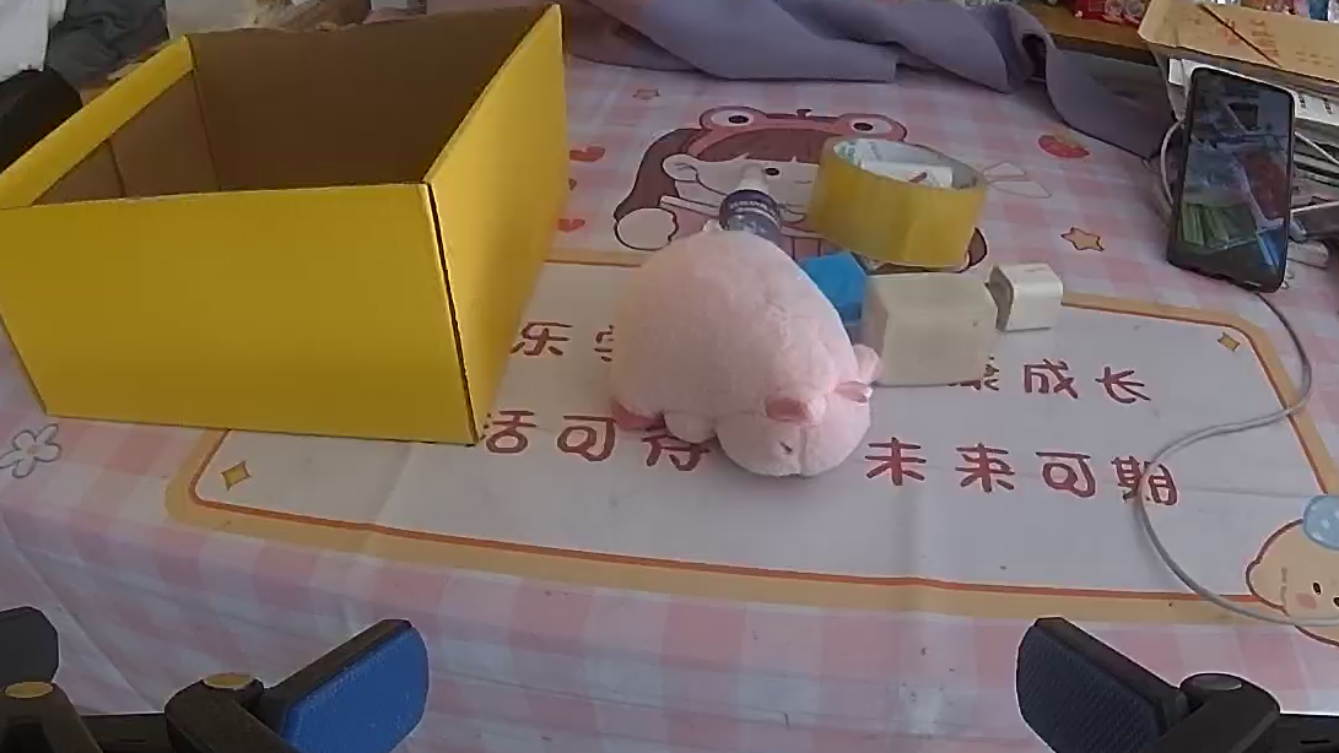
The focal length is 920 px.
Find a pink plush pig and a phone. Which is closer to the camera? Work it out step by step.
Pink plush pig: at (738, 361), depth ≈ 32.1 cm
Phone: at (1235, 183), depth ≈ 48.9 cm
Comparison: 32.1 < 48.9
Closer to the camera: pink plush pig
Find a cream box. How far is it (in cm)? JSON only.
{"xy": [928, 328], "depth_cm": 37.7}
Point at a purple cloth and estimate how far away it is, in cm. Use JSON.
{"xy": [787, 23], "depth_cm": 64.2}
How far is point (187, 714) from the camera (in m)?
0.076
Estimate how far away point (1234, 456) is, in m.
0.367
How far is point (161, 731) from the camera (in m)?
0.077
